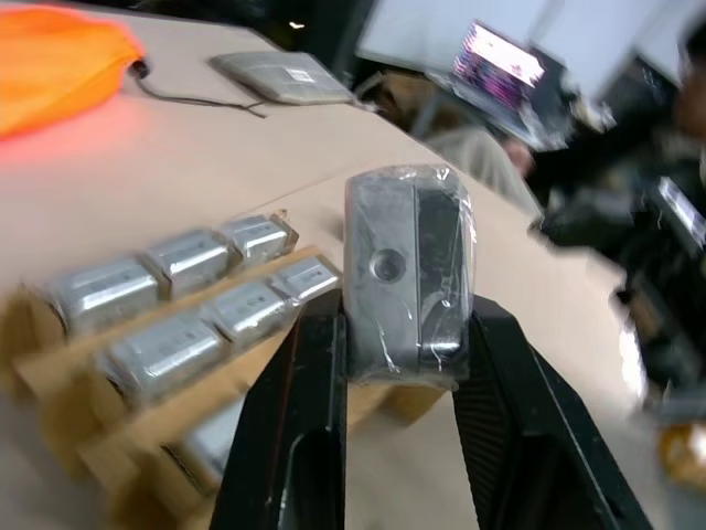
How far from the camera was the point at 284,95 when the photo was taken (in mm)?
554

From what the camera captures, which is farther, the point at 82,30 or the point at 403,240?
the point at 82,30

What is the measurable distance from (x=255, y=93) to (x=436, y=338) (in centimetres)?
55.6

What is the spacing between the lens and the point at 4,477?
0.16 metres

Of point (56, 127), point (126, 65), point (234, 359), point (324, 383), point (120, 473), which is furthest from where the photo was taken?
point (126, 65)

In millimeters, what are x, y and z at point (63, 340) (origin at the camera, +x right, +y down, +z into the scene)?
(-122, 30, 180)

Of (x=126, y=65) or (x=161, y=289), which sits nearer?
(x=161, y=289)

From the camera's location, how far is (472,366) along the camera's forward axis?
0.246 feet

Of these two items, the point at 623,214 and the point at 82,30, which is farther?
the point at 82,30

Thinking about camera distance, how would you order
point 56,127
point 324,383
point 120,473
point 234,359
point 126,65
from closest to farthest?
1. point 324,383
2. point 120,473
3. point 234,359
4. point 56,127
5. point 126,65

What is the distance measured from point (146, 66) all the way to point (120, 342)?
341 millimetres

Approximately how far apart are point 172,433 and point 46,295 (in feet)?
0.26

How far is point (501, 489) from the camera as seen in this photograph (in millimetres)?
64

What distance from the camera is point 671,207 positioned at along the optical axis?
16.1 cm

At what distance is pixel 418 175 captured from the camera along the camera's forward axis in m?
0.08

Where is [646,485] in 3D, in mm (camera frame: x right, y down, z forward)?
(210, 156, 311)

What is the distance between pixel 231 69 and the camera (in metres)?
0.55

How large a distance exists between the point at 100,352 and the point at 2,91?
218 millimetres

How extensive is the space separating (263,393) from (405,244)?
0.115 feet

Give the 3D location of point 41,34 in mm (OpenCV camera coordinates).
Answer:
(-229, -171, 314)

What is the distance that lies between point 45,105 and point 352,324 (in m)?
0.33

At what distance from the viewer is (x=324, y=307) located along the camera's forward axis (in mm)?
82

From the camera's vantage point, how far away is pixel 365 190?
0.267 feet
